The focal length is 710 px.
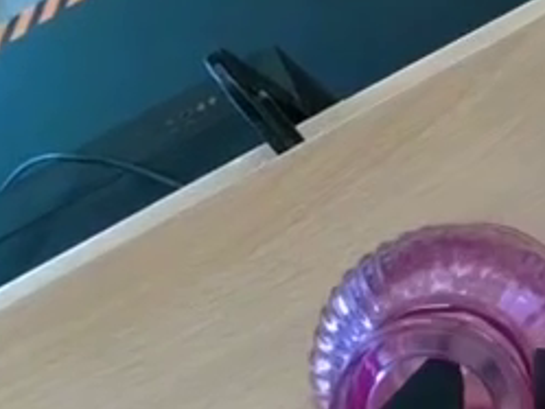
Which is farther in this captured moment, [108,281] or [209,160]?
[209,160]

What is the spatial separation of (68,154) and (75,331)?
2.108 ft

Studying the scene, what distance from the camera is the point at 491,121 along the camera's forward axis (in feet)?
0.717

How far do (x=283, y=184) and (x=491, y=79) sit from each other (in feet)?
0.247

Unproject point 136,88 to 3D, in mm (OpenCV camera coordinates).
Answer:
(-229, -203, 1367)

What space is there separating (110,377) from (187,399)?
2.9 centimetres

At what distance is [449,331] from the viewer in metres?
0.105

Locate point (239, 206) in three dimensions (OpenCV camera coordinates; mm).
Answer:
(-10, 1, 245)

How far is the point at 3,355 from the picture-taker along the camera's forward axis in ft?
0.894

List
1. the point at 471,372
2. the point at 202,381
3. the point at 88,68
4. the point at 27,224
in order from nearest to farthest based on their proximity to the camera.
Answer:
1. the point at 471,372
2. the point at 202,381
3. the point at 27,224
4. the point at 88,68

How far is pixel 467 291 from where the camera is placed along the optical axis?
11.3cm

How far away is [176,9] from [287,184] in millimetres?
1176

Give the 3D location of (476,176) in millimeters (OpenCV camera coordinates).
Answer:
(64, -9, 220)

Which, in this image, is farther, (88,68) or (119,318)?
(88,68)

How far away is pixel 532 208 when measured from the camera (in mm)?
213

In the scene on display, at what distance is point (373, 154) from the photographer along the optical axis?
23.1cm

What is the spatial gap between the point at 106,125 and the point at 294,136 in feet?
3.454

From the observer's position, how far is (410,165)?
0.744 feet

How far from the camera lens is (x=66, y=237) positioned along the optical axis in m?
0.870

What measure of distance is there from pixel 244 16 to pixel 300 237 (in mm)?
1119

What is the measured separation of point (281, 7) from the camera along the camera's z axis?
128.0 centimetres

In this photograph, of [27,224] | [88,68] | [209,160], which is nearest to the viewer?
[209,160]

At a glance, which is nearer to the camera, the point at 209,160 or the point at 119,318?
the point at 119,318
